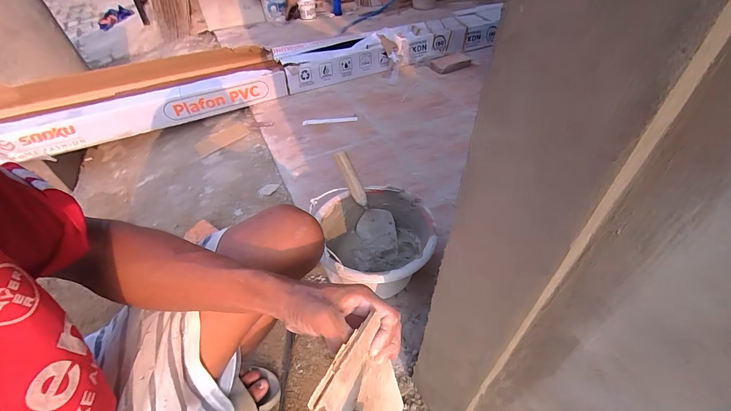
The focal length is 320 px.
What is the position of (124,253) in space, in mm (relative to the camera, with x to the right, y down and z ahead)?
(-247, 50, 330)

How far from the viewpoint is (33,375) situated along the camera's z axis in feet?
0.72

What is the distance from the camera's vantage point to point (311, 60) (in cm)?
132.8

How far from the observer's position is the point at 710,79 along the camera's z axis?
0.432 feet

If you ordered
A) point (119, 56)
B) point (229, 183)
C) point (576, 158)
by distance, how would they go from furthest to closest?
point (119, 56)
point (229, 183)
point (576, 158)

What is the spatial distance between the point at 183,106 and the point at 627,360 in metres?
1.36

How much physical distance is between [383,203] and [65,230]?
0.55m

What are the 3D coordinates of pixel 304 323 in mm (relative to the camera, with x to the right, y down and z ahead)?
(-56, 109, 296)

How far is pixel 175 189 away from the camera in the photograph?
42.98 inches

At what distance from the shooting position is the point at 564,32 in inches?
6.13

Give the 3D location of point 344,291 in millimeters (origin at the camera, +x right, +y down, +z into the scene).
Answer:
(-21, 86, 319)

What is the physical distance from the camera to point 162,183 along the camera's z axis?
3.759ft

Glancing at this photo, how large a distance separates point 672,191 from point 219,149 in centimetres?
125.9

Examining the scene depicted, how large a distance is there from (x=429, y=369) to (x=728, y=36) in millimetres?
475

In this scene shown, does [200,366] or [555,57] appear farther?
[200,366]

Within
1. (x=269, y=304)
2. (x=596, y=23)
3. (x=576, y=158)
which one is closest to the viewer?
(x=596, y=23)

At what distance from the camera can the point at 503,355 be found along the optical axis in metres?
0.30

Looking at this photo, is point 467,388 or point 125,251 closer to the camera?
point 125,251

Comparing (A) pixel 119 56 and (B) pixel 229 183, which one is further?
(A) pixel 119 56

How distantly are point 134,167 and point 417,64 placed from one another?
1284 mm

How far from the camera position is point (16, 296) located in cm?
20.5

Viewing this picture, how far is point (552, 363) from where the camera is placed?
270 millimetres

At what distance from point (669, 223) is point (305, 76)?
1354 mm
